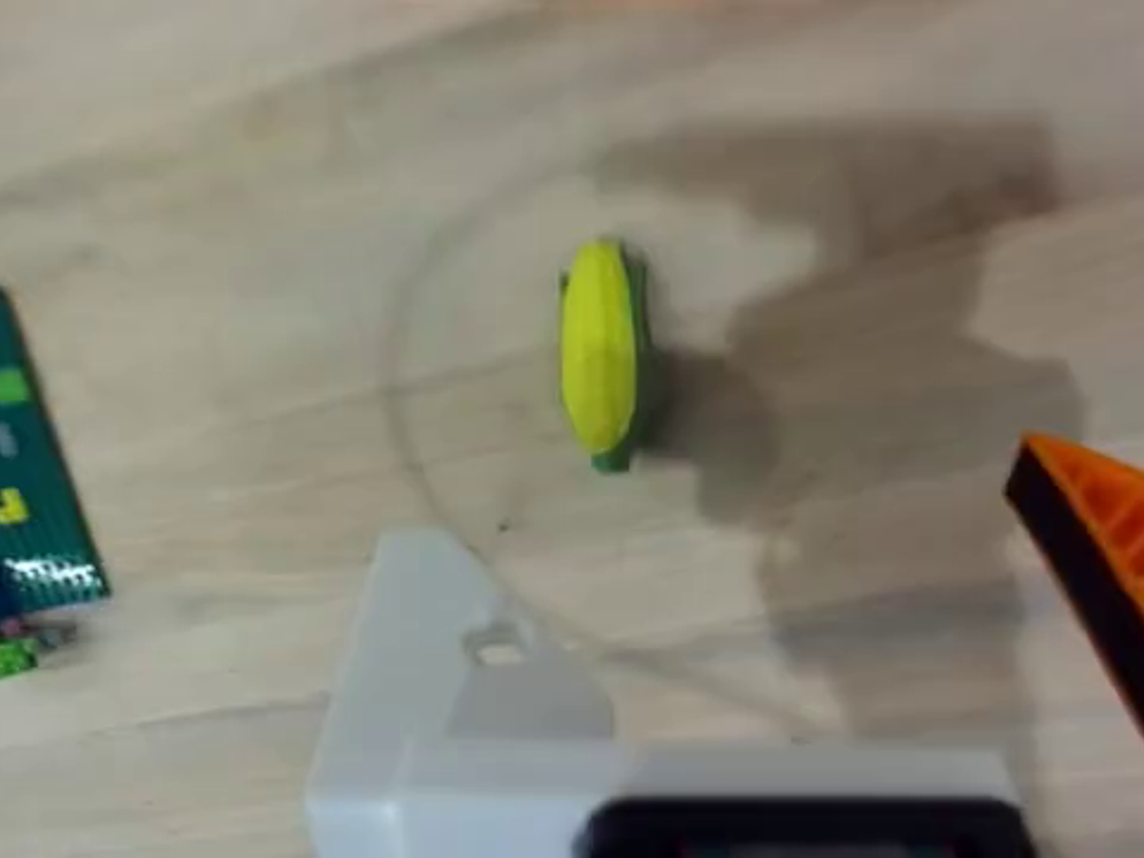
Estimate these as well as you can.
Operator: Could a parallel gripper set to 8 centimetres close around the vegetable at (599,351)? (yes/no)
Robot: Yes
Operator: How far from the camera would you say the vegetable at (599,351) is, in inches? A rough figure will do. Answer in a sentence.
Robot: Measured from the camera, the vegetable at (599,351) is 13 inches away.
